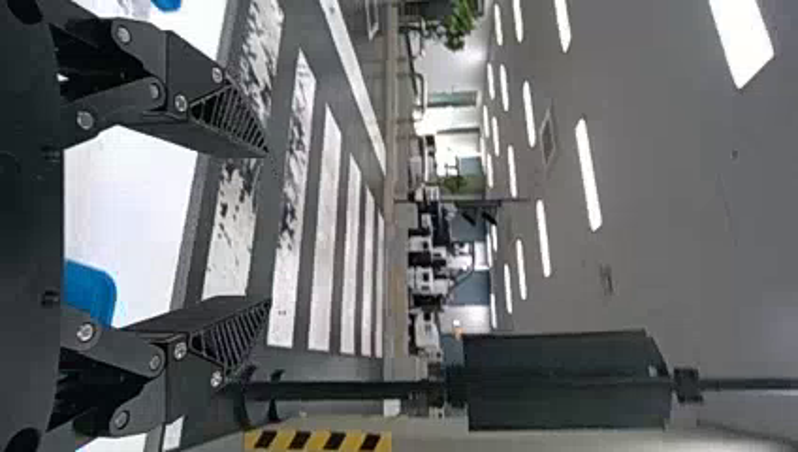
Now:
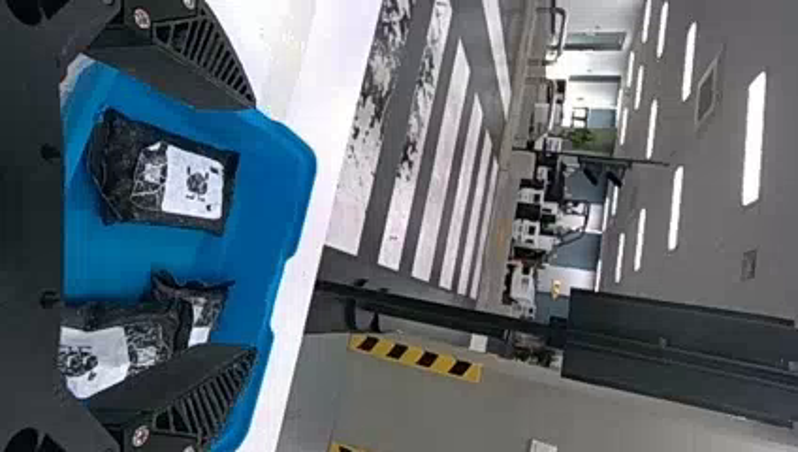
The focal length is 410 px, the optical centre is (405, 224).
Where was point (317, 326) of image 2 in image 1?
[202, 436]
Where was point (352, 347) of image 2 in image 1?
[248, 448]
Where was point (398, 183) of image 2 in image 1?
[279, 254]
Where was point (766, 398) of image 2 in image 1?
[641, 407]
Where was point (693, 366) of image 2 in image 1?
[580, 393]
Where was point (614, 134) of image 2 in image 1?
[483, 178]
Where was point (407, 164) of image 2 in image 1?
[287, 233]
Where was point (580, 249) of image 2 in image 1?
[473, 286]
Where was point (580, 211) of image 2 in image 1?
[467, 251]
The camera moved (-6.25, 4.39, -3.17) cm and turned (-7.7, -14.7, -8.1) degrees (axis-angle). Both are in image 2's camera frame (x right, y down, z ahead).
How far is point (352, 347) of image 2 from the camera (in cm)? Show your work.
Match in image 1: (248, 448)
Lens distortion: small
Without the rotation = (248, 448) rotated by (7.7, 14.7, 8.1) degrees = (343, 355)
Disparity in x = 343 - 352 = -9 px, too small to triangulate
Estimated depth ≈ 243.6 cm
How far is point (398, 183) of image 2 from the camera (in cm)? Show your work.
Match in image 1: (279, 254)
Lens distortion: small
Without the rotation = (279, 254) rotated by (7.7, 14.7, 8.1) degrees = (389, 189)
Disparity in x = 389 - 398 = -9 px, too small to triangulate
Estimated depth ≈ 282.9 cm
